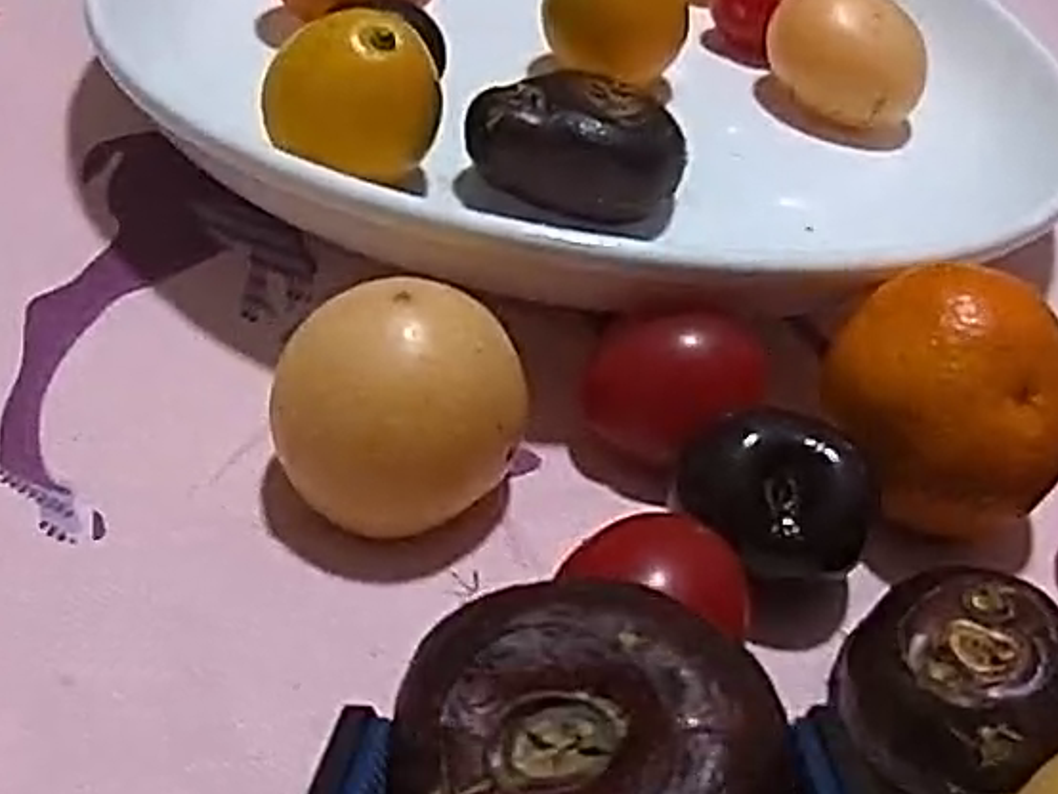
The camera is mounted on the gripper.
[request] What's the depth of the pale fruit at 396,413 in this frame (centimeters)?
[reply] approximately 17.1 centimeters
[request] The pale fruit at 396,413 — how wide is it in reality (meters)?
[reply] approximately 0.040 meters
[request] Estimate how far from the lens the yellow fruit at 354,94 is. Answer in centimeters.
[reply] approximately 21.8 centimeters
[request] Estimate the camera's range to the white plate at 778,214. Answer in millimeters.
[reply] approximately 262 millimeters
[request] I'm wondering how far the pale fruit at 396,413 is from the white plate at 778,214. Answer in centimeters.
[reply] approximately 12.5 centimeters
